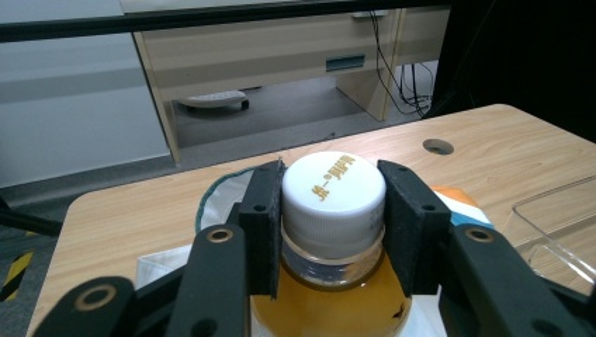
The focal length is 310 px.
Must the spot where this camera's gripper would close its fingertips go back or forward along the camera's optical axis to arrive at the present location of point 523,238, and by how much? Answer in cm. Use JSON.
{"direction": "forward", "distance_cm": 16.4}

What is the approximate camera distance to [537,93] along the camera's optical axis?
51.06 inches

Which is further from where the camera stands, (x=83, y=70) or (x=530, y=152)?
(x=83, y=70)

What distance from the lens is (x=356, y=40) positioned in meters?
1.488

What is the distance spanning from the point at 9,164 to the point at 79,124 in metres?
0.320

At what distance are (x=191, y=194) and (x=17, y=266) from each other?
1067 millimetres

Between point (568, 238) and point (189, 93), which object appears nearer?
point (568, 238)

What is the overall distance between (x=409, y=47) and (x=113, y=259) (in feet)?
5.525

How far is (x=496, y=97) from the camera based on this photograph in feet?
4.917

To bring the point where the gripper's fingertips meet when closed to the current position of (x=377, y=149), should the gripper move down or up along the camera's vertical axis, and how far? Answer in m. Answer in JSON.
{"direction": "up", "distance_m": 0.039}

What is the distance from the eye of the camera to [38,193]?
1.294m

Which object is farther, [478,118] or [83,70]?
[83,70]

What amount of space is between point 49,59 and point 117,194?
100.5cm

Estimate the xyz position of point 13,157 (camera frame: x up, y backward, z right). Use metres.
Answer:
(0.043, -1.206, -1.137)

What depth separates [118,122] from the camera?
4.190 ft

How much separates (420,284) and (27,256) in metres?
1.429

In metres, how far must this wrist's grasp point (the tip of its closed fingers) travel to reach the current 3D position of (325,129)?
1.663

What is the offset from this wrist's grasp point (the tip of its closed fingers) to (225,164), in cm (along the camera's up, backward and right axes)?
(1.3, -35.8, -12.2)

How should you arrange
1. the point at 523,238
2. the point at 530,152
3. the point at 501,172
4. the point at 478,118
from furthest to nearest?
1. the point at 478,118
2. the point at 530,152
3. the point at 501,172
4. the point at 523,238

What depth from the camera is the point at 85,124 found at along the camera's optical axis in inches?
48.57

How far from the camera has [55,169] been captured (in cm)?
129.0

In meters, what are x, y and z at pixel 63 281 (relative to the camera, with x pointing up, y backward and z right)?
(-0.117, -0.312, -0.242)

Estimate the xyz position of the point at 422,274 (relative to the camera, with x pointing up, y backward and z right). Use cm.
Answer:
(-2.5, -7.1, 2.9)

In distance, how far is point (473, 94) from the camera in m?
1.464

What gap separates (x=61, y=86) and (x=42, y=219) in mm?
496

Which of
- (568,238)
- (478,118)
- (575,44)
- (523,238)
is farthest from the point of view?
(575,44)

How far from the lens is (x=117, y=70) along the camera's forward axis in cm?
116.8
